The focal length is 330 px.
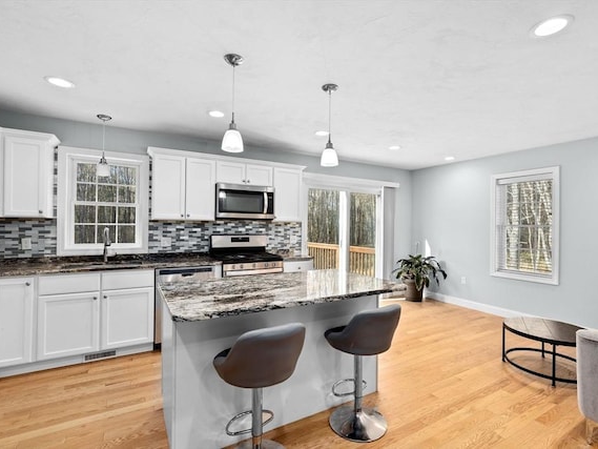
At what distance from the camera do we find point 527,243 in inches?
184

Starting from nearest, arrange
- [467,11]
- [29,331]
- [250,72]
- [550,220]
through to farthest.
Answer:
[467,11]
[250,72]
[29,331]
[550,220]

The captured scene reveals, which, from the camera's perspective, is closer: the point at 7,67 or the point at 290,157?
the point at 7,67

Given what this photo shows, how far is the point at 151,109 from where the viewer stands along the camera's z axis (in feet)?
10.8

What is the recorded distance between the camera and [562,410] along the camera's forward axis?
2.39 metres

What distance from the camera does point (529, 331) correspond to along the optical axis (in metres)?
2.94

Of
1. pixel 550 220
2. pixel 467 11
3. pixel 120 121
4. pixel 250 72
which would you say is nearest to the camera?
pixel 467 11

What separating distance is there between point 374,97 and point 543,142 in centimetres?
286

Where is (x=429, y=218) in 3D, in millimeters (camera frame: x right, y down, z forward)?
(2414, -117, 5973)

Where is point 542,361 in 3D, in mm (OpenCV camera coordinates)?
(2487, 1392, 3261)

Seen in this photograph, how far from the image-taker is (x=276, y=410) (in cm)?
218

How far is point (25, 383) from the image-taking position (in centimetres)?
285

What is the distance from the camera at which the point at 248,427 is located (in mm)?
2057

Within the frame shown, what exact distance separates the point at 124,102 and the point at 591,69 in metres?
3.79

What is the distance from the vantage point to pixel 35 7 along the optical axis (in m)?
1.76

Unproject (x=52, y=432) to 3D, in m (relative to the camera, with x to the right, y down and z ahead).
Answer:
(-1.61, 1.36, 2.18)

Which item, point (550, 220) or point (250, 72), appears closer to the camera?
point (250, 72)

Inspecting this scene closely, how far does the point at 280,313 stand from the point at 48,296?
235 centimetres

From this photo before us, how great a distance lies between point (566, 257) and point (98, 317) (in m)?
5.52

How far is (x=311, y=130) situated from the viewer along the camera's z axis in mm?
3878

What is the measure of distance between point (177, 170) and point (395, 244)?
160 inches

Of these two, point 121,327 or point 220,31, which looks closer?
point 220,31

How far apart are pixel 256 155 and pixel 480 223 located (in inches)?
144
